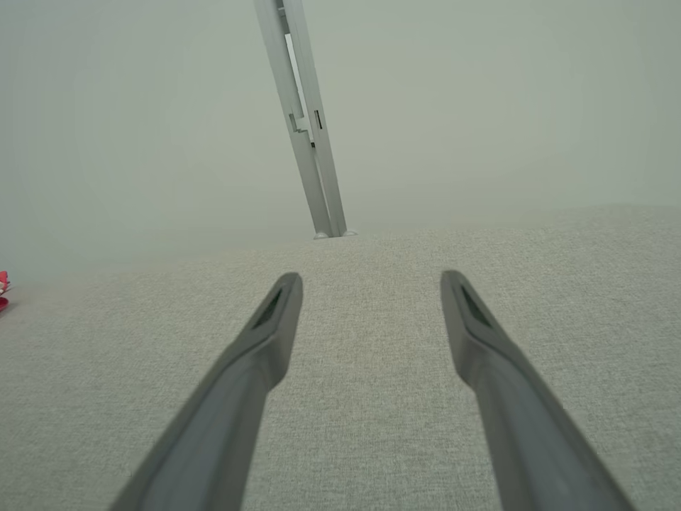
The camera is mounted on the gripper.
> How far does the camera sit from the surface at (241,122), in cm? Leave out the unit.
71.7
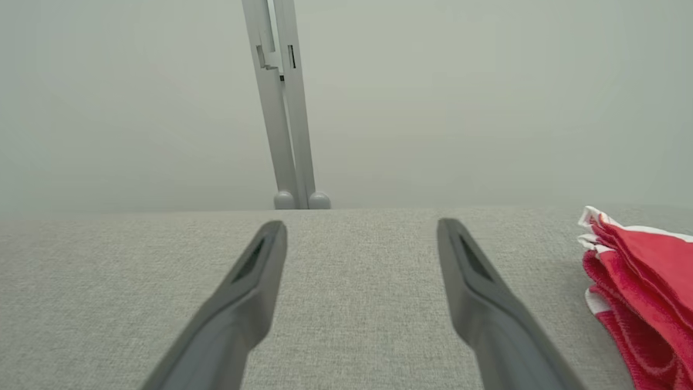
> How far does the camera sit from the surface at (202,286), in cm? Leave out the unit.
30.0
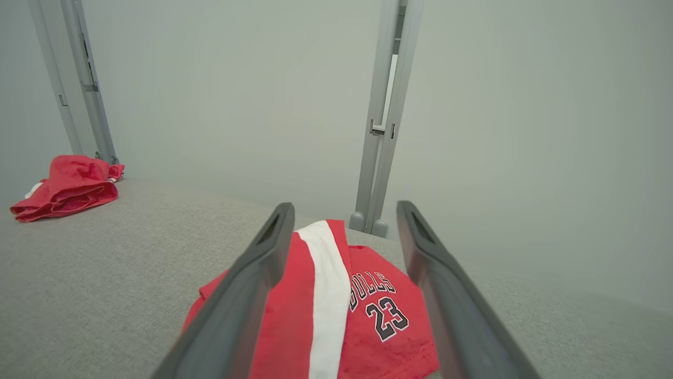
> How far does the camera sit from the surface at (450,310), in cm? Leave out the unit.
6.4
